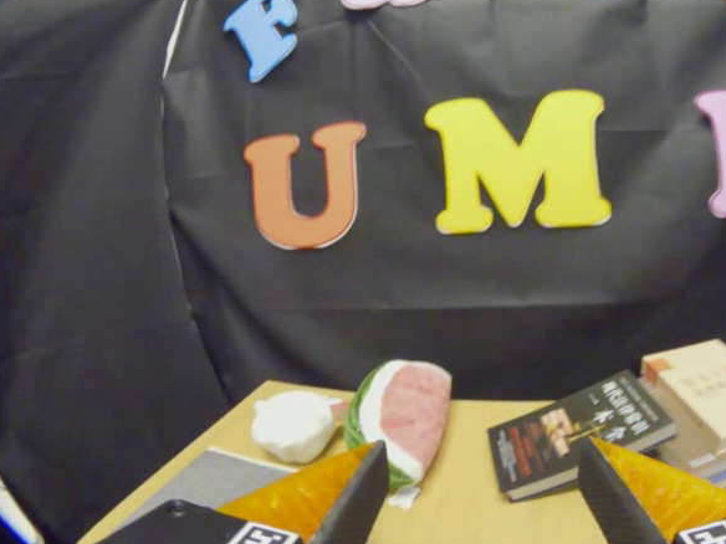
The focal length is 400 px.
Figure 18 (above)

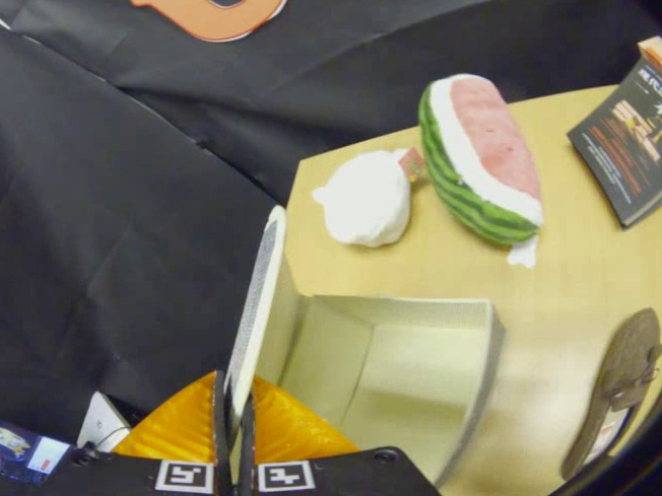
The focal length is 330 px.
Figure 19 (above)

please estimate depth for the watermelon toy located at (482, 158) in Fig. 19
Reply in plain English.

Looks like 36.1 cm.

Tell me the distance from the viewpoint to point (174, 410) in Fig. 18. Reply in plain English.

Somewhere near 104.6 cm.

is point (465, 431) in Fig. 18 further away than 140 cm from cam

no

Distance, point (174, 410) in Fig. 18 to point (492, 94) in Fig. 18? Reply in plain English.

Roughly 126.4 cm in a straight line.

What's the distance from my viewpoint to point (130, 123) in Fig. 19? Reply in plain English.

72.8 cm.

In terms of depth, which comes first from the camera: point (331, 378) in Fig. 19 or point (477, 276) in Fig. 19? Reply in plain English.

The closer one is point (331, 378) in Fig. 19.

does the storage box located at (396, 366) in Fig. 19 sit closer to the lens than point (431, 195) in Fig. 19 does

yes

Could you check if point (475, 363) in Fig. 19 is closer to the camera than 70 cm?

yes

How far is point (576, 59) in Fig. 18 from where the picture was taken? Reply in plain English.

Depth: 61.5 cm.

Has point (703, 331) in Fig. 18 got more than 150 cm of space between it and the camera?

no

